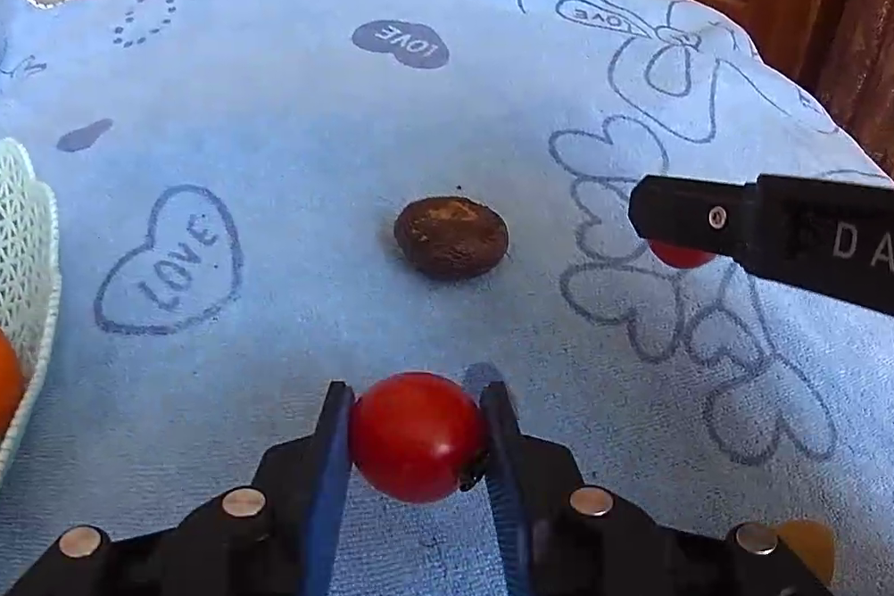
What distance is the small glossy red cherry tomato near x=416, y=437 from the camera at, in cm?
10.3 centimetres
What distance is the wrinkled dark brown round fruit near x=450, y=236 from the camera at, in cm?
19.2 centimetres
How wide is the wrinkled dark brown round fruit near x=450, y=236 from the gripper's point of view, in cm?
4.2 centimetres
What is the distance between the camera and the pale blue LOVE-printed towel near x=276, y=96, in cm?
29.1 centimetres
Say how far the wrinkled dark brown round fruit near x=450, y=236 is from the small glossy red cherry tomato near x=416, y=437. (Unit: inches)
3.9 inches
